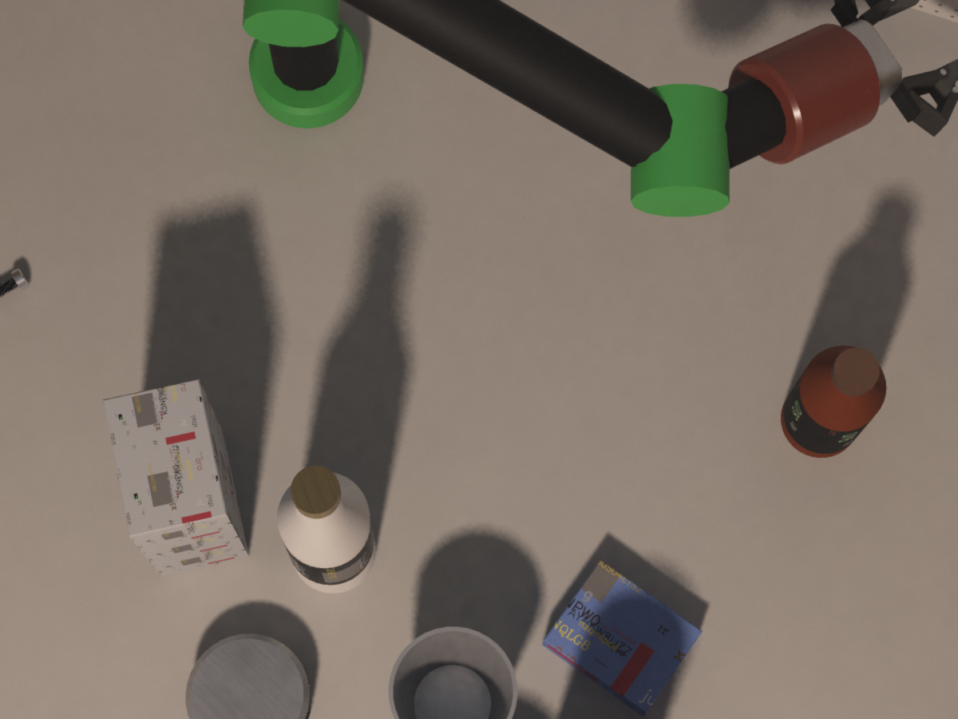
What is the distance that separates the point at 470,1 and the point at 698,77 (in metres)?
0.344

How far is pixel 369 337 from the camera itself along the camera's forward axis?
1613 millimetres

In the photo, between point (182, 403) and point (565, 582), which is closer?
point (182, 403)

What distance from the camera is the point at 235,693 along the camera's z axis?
1.513 m

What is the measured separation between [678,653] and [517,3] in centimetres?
50.7

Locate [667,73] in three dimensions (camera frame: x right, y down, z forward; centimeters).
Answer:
(14.1, -21.5, 166.7)

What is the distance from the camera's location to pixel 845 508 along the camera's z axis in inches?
62.48

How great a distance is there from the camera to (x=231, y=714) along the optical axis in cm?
151.0

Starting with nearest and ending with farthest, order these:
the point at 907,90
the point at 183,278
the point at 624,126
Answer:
1. the point at 624,126
2. the point at 907,90
3. the point at 183,278

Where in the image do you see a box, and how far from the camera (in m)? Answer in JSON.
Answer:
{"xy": [175, 478], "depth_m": 1.417}

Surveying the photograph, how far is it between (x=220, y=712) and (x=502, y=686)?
19.3 centimetres

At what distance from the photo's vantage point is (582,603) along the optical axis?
154.0 cm

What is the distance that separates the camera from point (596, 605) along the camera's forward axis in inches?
60.62

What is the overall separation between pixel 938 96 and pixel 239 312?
0.520 meters

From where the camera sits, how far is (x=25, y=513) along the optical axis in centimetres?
157.7

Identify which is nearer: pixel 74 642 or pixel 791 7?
pixel 74 642

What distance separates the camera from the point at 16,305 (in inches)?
63.57

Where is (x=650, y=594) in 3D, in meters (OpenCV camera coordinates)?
(0.119, 0.164, 1.543)
